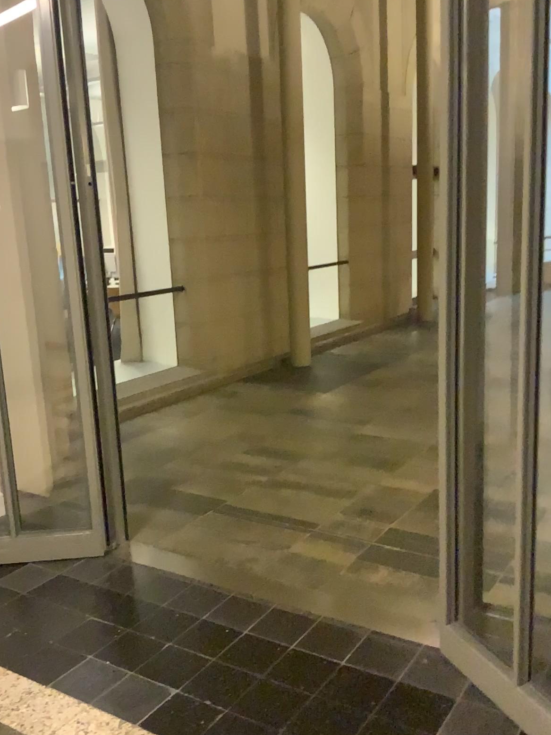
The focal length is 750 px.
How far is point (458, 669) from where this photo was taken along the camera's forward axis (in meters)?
2.47

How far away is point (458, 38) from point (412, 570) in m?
2.07

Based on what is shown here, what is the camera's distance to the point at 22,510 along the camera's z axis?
3848 mm

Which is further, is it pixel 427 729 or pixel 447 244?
pixel 447 244

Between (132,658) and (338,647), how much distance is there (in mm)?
720

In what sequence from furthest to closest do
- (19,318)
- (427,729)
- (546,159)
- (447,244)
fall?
(19,318), (447,244), (427,729), (546,159)

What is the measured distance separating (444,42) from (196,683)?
2.15m

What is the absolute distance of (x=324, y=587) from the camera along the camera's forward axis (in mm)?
3076

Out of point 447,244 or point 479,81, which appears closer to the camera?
point 479,81

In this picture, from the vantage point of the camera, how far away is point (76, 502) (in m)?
3.99

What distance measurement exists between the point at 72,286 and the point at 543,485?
212cm

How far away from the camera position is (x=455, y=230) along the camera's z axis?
7.99 ft

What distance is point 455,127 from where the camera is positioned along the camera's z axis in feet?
7.57

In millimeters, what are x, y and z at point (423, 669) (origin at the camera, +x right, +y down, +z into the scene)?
(485, 992, 2490)

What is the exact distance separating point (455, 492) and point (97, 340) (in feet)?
5.59

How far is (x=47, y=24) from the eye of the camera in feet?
9.84

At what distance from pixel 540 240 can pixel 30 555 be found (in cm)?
262

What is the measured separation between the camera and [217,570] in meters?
3.27

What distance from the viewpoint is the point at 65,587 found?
125 inches

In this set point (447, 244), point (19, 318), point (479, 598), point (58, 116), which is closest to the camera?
point (447, 244)

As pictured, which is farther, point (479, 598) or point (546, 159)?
point (479, 598)

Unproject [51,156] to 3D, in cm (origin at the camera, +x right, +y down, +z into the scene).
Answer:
(-92, -87, 307)

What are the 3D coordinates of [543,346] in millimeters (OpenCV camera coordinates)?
(704, -54, 2000)
